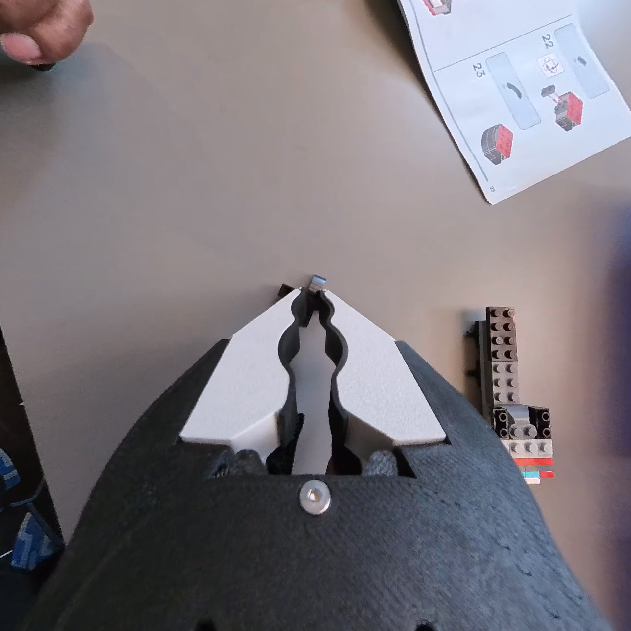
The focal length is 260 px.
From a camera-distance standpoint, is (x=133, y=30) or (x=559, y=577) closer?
(x=559, y=577)

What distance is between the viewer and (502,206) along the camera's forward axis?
178 millimetres

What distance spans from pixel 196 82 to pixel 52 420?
22.1 centimetres

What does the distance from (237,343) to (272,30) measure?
0.708 feet

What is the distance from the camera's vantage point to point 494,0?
17.9cm

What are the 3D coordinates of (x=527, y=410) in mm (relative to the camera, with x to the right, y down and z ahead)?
(117, 52, 146)

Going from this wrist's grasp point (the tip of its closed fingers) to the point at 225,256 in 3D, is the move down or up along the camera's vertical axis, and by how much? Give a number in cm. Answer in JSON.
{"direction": "up", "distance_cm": 2.2}

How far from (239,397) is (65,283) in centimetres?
15.5

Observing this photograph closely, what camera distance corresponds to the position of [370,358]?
89mm

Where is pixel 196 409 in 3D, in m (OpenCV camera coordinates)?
(-0.032, 0.025, 0.071)

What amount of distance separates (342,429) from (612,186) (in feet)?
0.85

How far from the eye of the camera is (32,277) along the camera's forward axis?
0.15 meters

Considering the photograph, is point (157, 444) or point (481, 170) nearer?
point (157, 444)

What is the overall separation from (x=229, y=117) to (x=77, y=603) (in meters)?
0.21

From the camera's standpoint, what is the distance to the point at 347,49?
17.9 centimetres

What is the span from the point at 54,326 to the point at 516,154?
0.31 metres

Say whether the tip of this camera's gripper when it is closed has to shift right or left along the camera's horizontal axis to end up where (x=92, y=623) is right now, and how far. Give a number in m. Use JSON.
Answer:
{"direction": "left", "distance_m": 0.030}

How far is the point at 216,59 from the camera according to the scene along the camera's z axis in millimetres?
172

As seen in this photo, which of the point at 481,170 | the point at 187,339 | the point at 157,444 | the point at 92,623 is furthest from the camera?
the point at 481,170

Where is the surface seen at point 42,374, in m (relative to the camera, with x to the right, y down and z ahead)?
(-0.155, 0.034, 0.151)

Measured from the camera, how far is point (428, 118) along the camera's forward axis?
0.18 metres

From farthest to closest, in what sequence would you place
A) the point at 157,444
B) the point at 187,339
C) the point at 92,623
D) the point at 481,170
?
the point at 481,170, the point at 187,339, the point at 157,444, the point at 92,623

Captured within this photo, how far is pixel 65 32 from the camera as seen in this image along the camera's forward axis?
13.1cm

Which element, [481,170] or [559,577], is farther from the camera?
[481,170]

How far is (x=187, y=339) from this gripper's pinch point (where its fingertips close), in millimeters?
81

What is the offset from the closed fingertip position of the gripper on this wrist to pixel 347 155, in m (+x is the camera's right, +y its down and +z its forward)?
(0.022, -0.090, 0.021)

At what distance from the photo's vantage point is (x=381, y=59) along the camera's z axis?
7.09 inches
